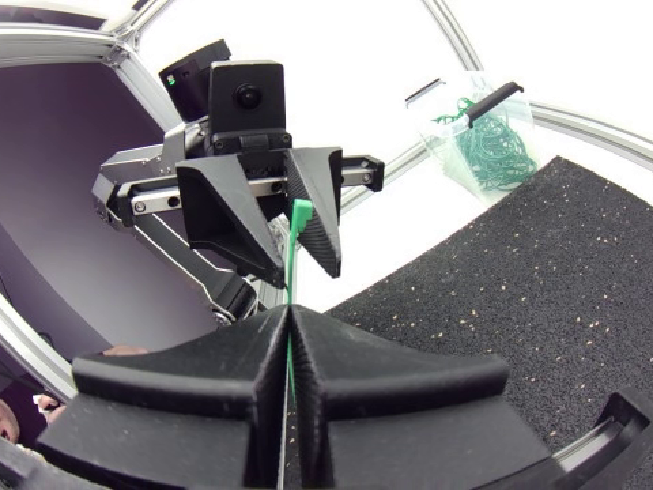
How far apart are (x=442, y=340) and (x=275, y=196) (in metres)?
0.286

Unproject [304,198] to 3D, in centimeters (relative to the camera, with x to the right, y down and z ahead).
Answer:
(-1.0, -2.1, 13.5)

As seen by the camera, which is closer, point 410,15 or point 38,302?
point 410,15

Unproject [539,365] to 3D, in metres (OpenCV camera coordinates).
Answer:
(0.221, 0.124, 0.244)

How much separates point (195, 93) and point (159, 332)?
1.655m

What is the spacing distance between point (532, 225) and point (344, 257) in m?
0.391

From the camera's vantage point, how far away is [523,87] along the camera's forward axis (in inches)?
13.69

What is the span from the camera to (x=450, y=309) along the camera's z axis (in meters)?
0.380

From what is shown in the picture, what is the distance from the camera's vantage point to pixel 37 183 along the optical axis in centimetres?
107.2

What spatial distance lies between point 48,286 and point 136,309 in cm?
53.3

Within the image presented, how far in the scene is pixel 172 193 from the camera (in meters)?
0.154

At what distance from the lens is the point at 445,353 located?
1.101ft

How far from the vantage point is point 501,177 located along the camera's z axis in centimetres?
45.0

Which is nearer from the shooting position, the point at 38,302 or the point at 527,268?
the point at 527,268

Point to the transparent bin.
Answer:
(484,129)

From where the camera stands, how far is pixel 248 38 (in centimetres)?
63.0

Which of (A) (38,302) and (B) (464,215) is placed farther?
(A) (38,302)

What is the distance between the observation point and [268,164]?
17.7cm
